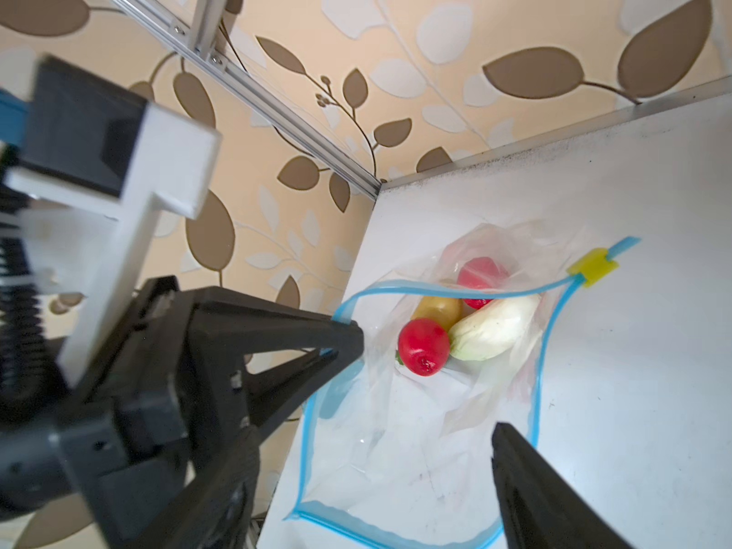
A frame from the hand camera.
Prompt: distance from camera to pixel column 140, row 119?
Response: 0.095m

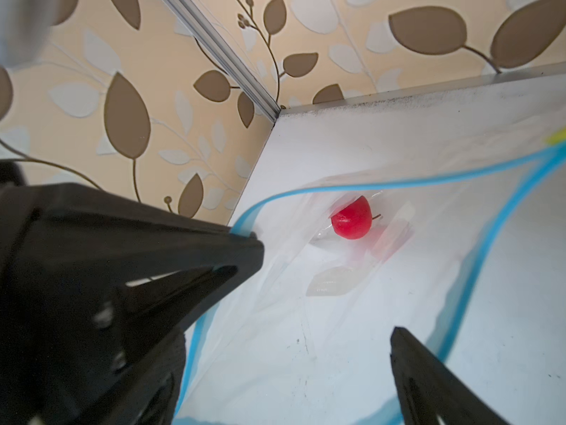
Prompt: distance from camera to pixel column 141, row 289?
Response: 0.112m

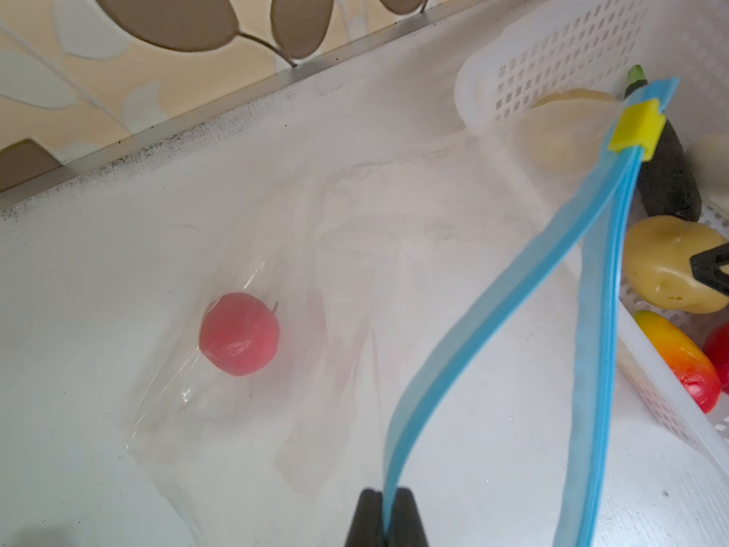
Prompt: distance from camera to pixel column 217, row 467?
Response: 0.323m

